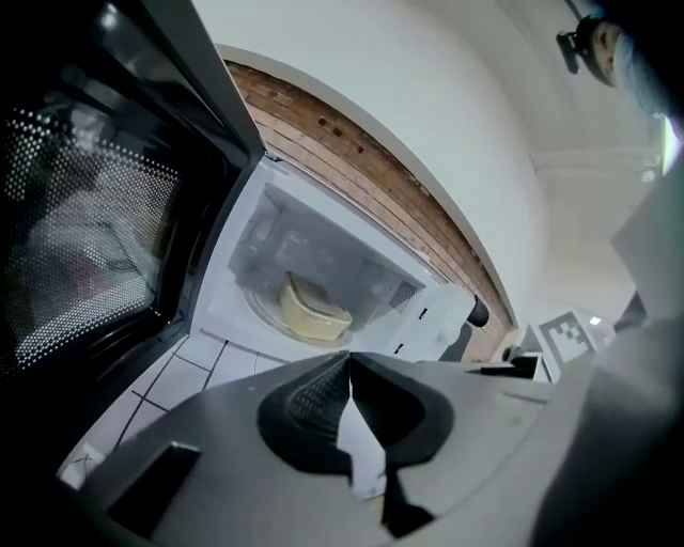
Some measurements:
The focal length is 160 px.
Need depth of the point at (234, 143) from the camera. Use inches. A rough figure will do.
3 in

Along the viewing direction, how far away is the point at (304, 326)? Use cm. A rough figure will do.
24 cm

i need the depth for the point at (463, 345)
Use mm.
1002 mm

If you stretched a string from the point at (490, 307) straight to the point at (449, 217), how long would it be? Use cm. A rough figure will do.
114 cm

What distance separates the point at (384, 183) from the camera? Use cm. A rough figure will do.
65 cm

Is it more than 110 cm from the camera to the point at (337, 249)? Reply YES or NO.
NO

